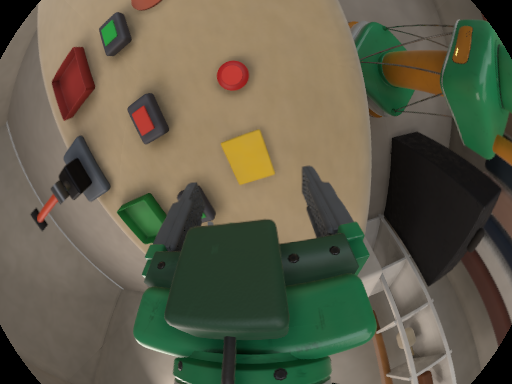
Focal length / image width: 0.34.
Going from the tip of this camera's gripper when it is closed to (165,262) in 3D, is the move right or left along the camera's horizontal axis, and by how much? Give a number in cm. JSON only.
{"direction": "left", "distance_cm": 3.8}

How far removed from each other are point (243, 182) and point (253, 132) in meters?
0.11

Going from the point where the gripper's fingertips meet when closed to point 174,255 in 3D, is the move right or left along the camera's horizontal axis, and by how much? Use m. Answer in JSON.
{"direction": "left", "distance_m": 0.034}

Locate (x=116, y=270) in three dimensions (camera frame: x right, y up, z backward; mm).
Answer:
(-2457, -1382, -2141)

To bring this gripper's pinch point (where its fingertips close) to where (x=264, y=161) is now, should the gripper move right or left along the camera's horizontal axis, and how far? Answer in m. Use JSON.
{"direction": "right", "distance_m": 0.022}

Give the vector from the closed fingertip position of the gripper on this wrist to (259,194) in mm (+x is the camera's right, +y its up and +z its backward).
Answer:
(13, -10, -228)

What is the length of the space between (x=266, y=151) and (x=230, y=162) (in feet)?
0.24

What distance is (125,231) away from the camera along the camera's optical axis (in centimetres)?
48.0

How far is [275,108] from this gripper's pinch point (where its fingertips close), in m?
0.20

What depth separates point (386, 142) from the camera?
986mm

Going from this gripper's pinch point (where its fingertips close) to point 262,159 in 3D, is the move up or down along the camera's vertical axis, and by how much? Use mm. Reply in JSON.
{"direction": "up", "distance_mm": 58}

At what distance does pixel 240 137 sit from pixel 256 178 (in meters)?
0.09

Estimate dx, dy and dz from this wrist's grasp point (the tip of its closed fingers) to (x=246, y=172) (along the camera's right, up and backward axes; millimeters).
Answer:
(-14, 35, -190)

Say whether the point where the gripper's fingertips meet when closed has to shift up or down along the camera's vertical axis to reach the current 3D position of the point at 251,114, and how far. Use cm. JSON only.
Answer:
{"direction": "up", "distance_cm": 13.4}

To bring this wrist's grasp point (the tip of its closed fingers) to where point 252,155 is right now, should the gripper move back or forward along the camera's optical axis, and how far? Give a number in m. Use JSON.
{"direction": "forward", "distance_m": 0.169}

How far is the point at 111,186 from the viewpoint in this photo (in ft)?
1.22

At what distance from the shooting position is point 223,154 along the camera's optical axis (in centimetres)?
33.3

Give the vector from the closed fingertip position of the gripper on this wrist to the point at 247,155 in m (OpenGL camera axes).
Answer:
(-0.011, 0.065, -0.169)

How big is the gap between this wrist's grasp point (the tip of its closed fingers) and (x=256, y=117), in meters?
0.19

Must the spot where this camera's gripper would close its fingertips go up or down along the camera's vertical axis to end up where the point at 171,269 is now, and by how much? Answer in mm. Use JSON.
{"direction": "down", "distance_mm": 40}
